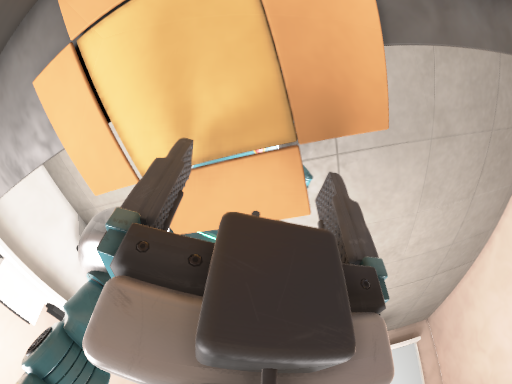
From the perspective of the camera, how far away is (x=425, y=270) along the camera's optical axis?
1.852 metres

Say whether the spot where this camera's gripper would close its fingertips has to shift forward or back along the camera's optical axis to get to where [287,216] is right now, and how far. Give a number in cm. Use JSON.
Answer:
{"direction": "forward", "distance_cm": 4.2}

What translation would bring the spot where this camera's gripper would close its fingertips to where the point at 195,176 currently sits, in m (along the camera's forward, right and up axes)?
(0.020, -0.051, -0.002)

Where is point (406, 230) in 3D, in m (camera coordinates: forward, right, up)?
(1.472, 1.162, -0.297)

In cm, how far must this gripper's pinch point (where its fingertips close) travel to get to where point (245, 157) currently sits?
1.7

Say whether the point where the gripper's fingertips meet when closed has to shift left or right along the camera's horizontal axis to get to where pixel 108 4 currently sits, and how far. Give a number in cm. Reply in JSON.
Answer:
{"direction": "left", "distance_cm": 10.1}

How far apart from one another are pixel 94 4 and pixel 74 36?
3.0 centimetres

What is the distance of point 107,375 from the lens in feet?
0.643

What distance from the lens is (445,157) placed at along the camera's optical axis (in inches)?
41.95

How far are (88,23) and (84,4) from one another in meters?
0.017

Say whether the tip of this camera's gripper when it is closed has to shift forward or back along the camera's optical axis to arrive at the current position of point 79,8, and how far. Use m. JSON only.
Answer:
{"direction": "back", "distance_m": 0.069}

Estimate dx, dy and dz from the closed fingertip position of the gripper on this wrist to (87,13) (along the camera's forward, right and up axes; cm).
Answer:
(-6.5, -12.1, 11.2)

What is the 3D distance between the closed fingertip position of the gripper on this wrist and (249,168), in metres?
0.015

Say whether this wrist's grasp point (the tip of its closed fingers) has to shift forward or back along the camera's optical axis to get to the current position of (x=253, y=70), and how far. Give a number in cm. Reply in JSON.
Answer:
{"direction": "back", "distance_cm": 2.7}

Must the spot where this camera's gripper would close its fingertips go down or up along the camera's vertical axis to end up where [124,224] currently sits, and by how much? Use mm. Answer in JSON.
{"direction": "down", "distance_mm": 27}

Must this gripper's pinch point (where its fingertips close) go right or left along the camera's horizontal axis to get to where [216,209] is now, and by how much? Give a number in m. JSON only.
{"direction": "left", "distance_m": 0.037}

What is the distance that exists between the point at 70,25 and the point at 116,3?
0.153 feet

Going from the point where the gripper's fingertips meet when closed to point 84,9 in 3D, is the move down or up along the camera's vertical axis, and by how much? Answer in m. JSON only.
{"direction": "up", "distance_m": 0.116}

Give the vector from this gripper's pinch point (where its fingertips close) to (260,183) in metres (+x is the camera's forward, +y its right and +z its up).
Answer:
(0.021, 0.002, -0.008)

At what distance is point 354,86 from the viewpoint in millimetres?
126
